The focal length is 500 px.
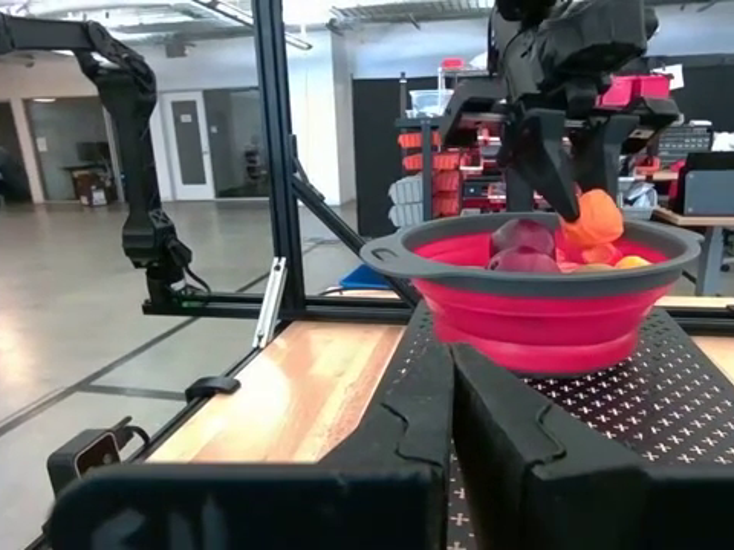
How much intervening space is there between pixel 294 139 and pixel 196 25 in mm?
5311

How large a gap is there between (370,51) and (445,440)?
18.164 ft

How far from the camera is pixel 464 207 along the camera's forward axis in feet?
8.295

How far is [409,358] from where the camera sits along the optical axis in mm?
345

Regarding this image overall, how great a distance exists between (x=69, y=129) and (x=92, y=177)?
0.568 meters

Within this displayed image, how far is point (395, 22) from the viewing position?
4.958 m

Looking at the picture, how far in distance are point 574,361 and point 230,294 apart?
0.705m

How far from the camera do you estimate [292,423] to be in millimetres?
525

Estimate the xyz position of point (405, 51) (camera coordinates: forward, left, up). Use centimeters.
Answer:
(500.7, -40.4, 227.9)

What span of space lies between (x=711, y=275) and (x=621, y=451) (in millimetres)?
2775

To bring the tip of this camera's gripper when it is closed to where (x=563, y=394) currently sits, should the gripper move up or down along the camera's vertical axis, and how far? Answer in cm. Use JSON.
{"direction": "down", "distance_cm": 5.2}

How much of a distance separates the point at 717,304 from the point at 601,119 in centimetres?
56.2

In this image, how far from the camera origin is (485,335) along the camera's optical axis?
293 mm

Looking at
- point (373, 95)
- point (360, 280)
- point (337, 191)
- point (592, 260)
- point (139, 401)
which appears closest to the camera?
point (592, 260)

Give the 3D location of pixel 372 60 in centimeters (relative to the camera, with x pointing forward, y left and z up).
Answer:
(510.5, -6.4, 221.8)

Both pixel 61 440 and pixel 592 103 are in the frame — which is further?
pixel 61 440

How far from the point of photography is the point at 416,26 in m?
4.930

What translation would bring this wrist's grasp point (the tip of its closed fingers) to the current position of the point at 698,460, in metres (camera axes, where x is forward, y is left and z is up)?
(0.111, -0.137, -0.068)

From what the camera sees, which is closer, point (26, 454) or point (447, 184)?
point (26, 454)

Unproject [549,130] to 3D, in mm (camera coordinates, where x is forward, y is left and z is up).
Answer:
(336, -128, 101)

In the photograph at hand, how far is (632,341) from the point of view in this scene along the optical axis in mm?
301

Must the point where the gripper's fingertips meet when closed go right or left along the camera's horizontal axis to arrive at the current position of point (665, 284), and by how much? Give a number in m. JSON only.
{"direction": "right", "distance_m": 0.150}

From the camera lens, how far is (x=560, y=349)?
0.283 meters

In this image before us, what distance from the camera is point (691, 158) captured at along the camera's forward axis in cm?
195.7

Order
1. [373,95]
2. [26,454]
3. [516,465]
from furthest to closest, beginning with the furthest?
[373,95], [26,454], [516,465]

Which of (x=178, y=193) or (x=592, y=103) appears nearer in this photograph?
(x=592, y=103)

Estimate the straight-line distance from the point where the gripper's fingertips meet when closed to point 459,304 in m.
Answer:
0.181
